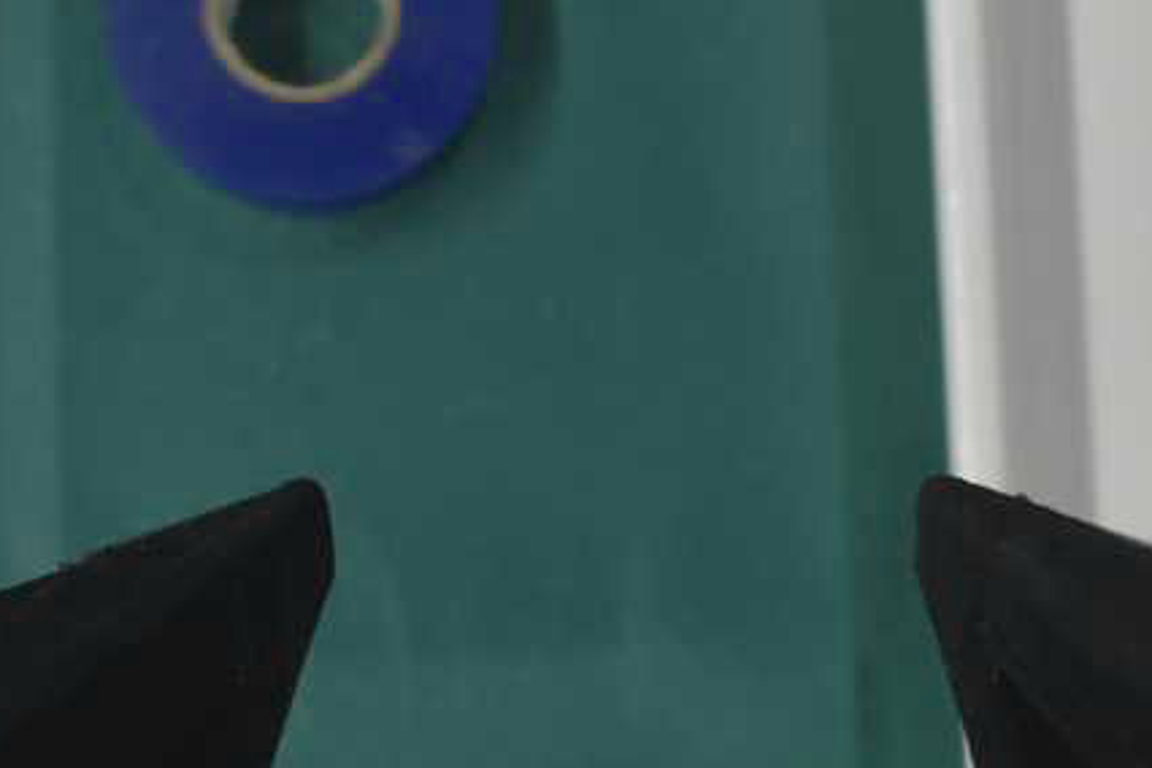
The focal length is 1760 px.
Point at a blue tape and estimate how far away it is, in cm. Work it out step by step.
Location: (344, 150)
Endpoints: (109, 10), (496, 10)
Apparent size = 496 - 109 = 387 px
Physical size ~ 7.3 cm
Distance = focal length * physical size / apparent size = 1760 * 7.3 / 387 = 33.2 cm
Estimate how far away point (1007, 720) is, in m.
0.13
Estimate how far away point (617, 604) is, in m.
0.36
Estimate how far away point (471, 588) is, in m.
0.35
